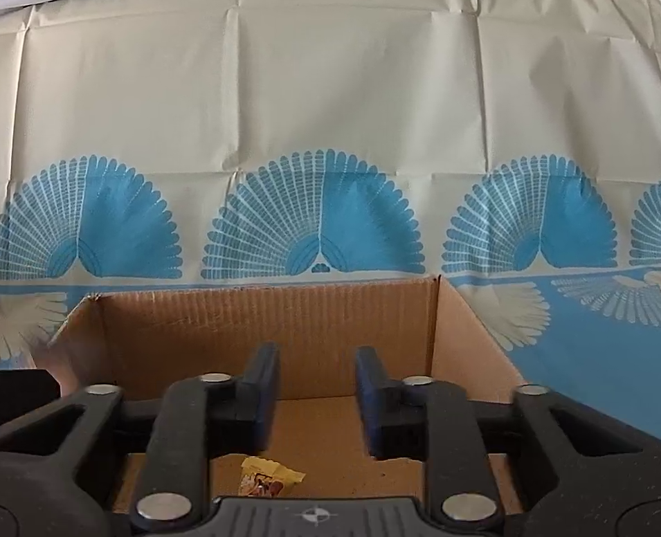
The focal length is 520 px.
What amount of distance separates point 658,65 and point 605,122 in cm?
15.4

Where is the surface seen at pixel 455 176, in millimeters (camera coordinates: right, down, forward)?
(161, -116, 644)

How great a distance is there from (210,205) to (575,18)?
1.910 feet

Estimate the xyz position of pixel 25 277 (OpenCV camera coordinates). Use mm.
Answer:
(-391, 16, 583)

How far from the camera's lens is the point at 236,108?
60.6 centimetres

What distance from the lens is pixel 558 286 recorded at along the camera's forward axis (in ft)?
2.06

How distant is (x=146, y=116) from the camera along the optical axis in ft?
1.96

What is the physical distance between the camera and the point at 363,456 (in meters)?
0.35

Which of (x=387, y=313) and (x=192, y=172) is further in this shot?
(x=192, y=172)

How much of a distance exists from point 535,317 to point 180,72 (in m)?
0.52

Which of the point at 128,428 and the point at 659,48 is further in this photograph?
the point at 659,48

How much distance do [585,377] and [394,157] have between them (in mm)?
356

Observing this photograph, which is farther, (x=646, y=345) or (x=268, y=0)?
(x=268, y=0)

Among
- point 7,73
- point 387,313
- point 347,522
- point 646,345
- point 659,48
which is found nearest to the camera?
point 347,522

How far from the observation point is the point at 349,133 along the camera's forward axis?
632 millimetres

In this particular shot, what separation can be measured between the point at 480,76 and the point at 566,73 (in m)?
0.14

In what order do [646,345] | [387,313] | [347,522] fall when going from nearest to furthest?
[347,522], [387,313], [646,345]

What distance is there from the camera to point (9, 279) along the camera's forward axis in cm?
58.2

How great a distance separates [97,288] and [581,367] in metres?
0.56

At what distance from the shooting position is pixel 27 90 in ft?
1.90

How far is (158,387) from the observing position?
406mm

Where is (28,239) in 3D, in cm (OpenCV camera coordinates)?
(-38.8, -3.2, 58.4)

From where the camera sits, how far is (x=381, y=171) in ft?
2.11
